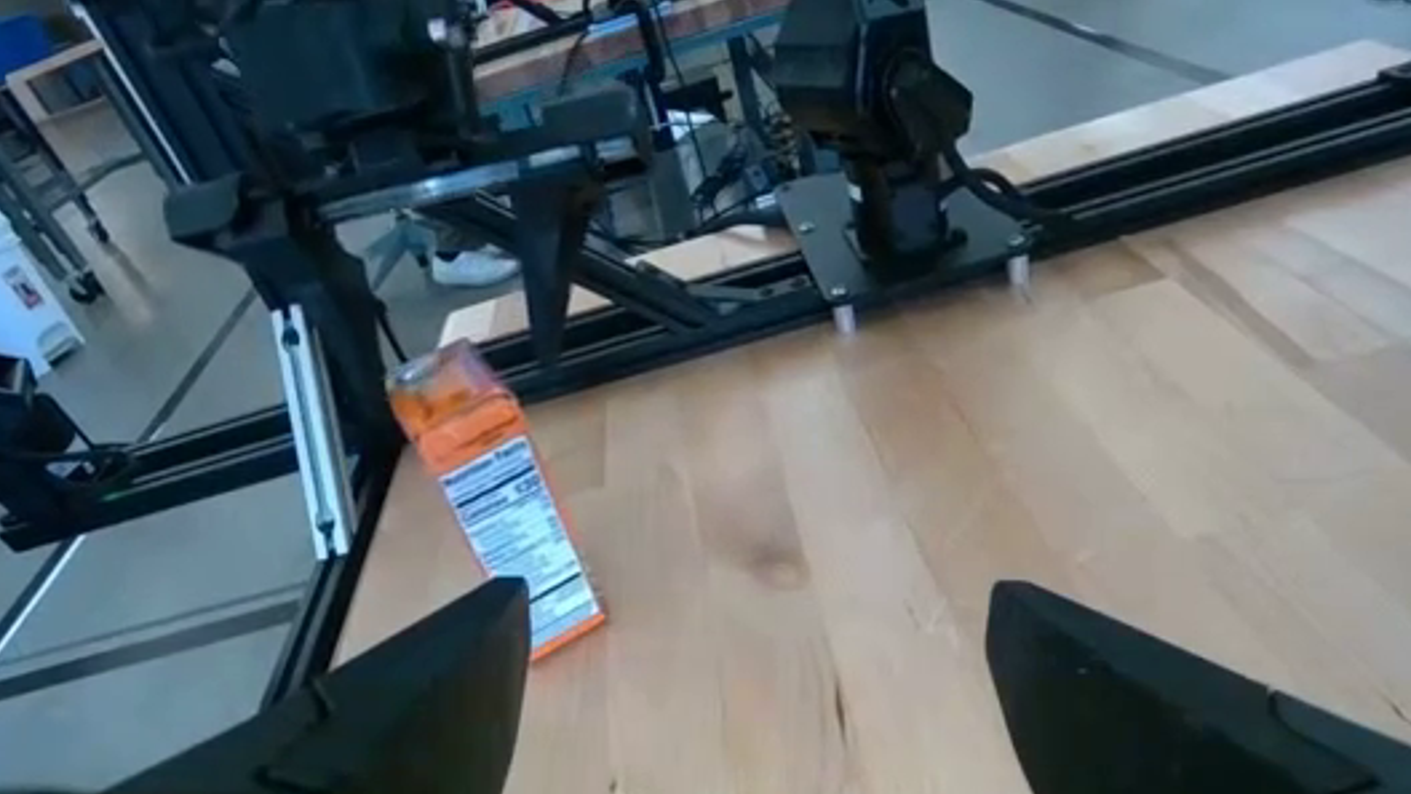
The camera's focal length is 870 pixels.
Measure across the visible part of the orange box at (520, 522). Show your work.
Actual size ≈ 13.1 cm
Opposite edges: (428, 357), (582, 632)
Size in pixels = √((582 - 428)² + (632 - 357)²) = 315 px
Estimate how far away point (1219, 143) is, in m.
0.547
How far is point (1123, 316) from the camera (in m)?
0.462
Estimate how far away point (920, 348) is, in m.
0.493
